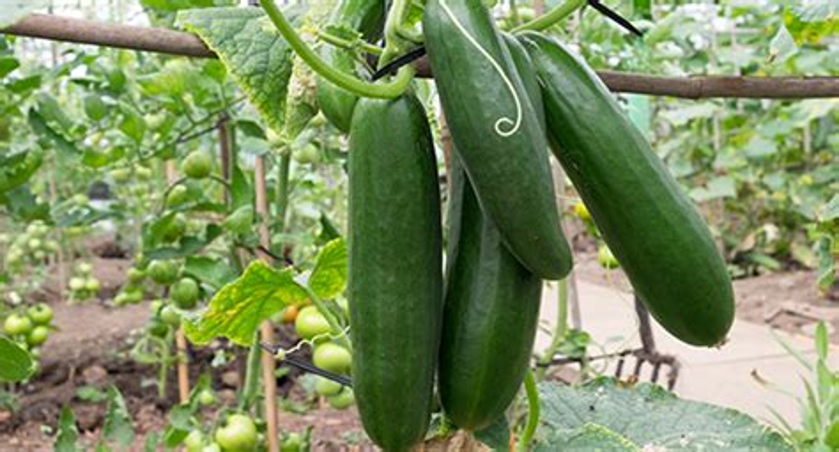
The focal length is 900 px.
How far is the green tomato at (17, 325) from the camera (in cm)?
292.3
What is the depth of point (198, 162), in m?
2.043
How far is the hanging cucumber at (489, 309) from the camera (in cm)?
72.1
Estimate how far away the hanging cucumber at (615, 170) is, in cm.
69.5
